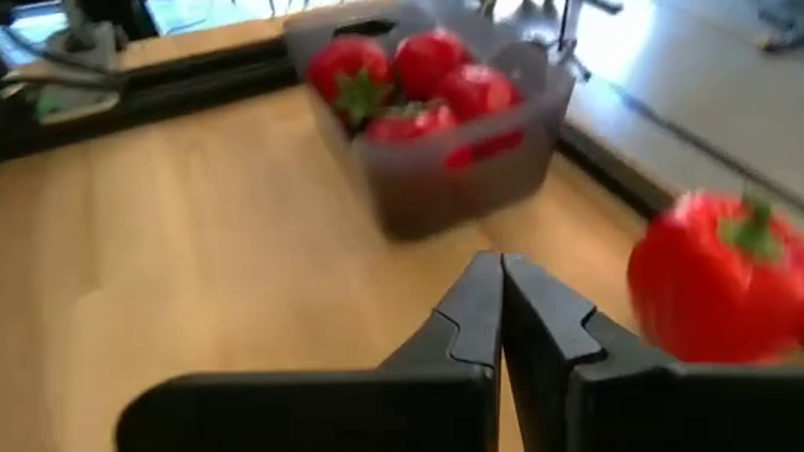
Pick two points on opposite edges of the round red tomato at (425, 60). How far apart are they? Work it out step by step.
True span ≈ 5.6 cm
Edge pixels: (400, 84), (453, 35)
Apparent span = √((453 - 400)² + (84 - 35)²) = 72 px
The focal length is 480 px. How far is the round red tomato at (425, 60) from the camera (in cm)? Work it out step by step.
Distance = focal length × true span / apparent span = 480 × 5.6 / 72 = 37.3 cm
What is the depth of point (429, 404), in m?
0.03
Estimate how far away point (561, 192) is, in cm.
33.5
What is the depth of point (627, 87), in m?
2.19
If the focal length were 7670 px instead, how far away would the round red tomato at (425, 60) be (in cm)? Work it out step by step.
Distance = focal length × true span / apparent span = 7670 × 5.6 / 72 = 596.6 cm
